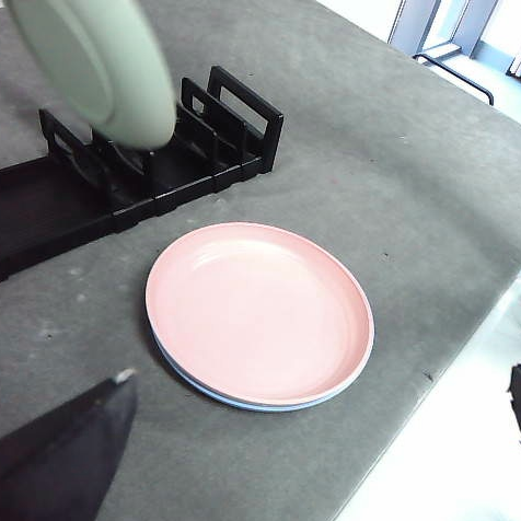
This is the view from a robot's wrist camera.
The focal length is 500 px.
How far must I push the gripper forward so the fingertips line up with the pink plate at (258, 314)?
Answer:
0.312 metres.
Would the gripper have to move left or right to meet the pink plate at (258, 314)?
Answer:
Left.
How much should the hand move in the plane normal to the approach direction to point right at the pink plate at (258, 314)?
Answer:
Left: 0.063 metres and down: 0.136 metres.
